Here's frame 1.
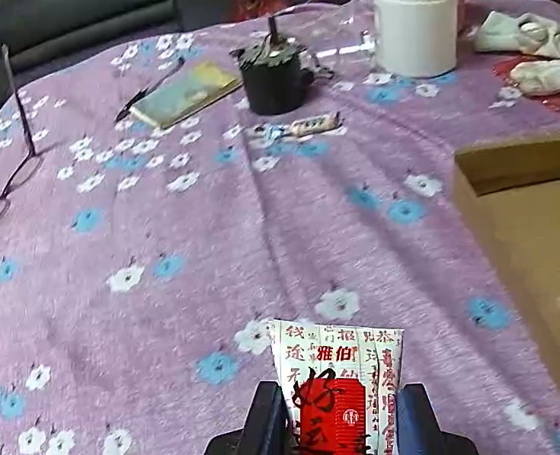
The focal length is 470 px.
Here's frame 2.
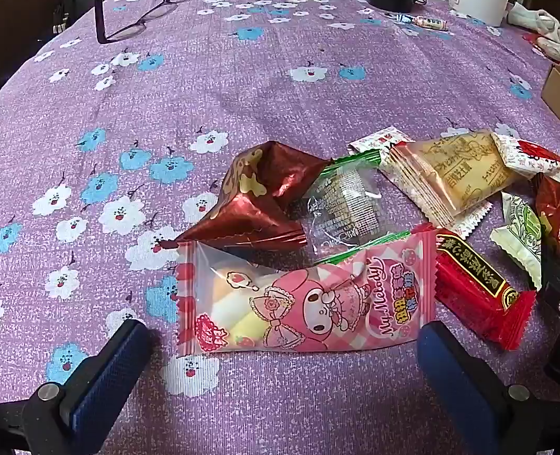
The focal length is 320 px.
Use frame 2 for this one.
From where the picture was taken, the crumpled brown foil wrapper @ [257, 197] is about 108 mm away.
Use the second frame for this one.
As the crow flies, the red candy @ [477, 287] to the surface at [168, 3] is 441 mm.
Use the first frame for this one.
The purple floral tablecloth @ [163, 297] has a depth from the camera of 297 mm.
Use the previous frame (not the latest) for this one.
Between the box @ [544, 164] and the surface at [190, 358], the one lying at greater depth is the box @ [544, 164].
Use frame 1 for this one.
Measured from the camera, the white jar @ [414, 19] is 406 mm away.
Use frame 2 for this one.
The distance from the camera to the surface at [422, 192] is 133 mm.
